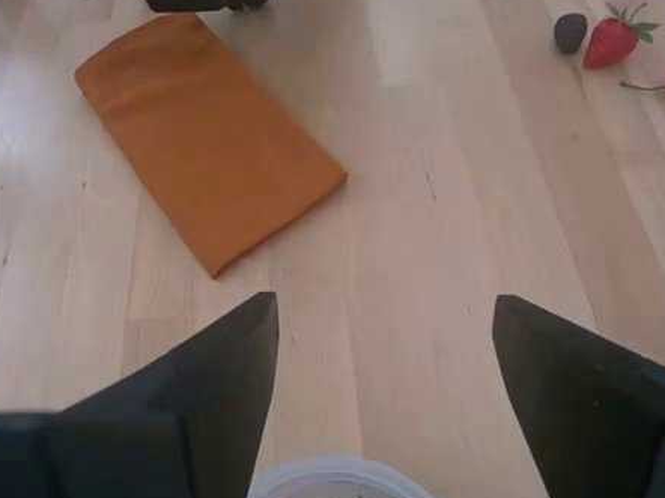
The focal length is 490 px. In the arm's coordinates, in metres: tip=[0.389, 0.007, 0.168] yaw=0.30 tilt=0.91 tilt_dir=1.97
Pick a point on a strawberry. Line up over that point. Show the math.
Strawberry: at (619, 32)
Where the gripper would land: (400, 454)
Error right in the image ≈ 0.171 m
Error up in the image ≈ 0.268 m
Image right, in the arm's axes = (cos(yaw), sin(yaw)) = (cos(0.30), sin(0.30)) = (0.955, 0.296)
Image up, in the arm's axes = (-sin(yaw), cos(yaw)) = (-0.296, 0.955)
Move = error right × image right + error up × image up = 0.171 × (0.955, 0.296) + 0.268 × (-0.296, 0.955) = (0.084, 0.307) m
New position = tip + move = (0.389, 0.007) + (0.084, 0.307) = (0.473, 0.314) m
Distance to move = √(0.084² + 0.307²) = 0.318 m
Lined up before moving (within 0.02 m)? 0.318 ≥ 0.02, so no
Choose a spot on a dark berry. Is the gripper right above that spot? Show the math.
Dark berry: at (572, 23)
Where the gripper would land: (400, 454)
Error right in the image ≈ 0.146 m
Error up in the image ≈ 0.291 m
Image right, in the arm's axes = (cos(yaw), sin(yaw)) = (cos(0.30), sin(0.30)) = (0.955, 0.296)
Image up, in the arm's axes = (-sin(yaw), cos(yaw)) = (-0.296, 0.955)
Move = error right × image right + error up × image up = 0.146 × (0.955, 0.296) + 0.291 × (-0.296, 0.955) = (0.053, 0.321) m
New position = tip + move = (0.389, 0.007) + (0.053, 0.321) = (0.442, 0.328) m
Distance to move = √(0.053² + 0.321²) = 0.325 m
Lined up (within 0.02 m)? 0.325 ≥ 0.02, so no
